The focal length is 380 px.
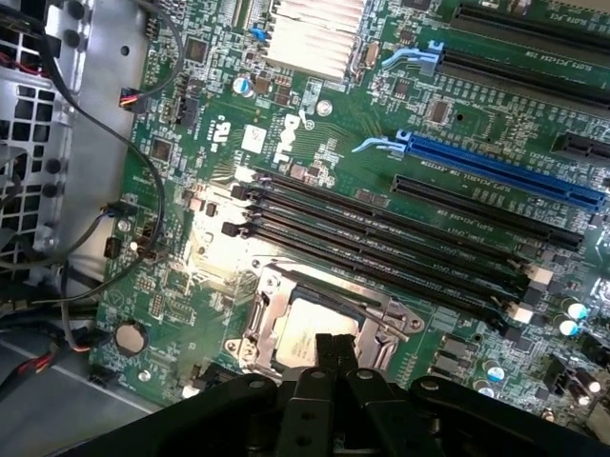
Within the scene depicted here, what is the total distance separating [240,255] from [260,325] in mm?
41

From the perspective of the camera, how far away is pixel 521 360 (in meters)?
0.191

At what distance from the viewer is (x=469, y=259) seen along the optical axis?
188 mm

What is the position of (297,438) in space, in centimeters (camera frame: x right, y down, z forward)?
(-0.1, 4.2, 7.5)

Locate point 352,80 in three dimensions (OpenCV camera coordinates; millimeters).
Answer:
(24, -76, 187)

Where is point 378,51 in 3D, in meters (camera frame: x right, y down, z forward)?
(0.036, -0.088, 0.180)

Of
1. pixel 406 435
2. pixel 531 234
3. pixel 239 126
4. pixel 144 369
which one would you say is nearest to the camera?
pixel 406 435

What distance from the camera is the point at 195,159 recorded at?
0.213m

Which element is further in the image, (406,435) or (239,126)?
(239,126)

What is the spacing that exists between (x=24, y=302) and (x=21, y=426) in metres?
0.069

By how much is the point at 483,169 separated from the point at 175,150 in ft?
0.534

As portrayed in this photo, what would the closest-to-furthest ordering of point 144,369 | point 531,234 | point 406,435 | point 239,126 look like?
point 406,435 < point 531,234 < point 239,126 < point 144,369

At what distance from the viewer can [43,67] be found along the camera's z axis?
0.218 meters

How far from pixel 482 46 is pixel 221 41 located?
0.426 ft

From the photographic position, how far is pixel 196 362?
0.237 metres

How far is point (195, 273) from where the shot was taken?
22.6 cm

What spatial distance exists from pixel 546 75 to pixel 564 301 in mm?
106

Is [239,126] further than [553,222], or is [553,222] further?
[239,126]

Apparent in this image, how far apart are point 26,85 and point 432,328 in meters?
0.266

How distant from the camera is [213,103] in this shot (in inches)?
8.06

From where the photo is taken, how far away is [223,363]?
232mm

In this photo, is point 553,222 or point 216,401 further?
point 553,222

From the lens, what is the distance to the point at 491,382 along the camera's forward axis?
0.196 metres
